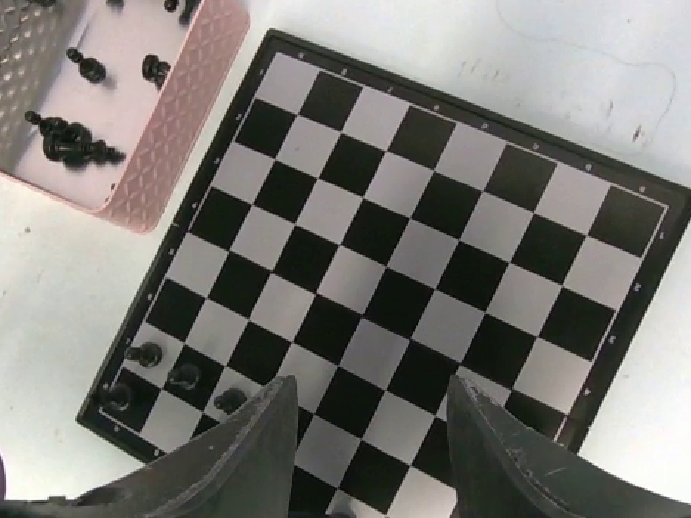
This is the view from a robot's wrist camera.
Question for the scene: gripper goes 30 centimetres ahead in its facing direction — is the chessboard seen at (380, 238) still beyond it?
No.

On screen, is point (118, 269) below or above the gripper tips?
Above.

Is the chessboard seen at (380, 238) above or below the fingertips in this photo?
Above.

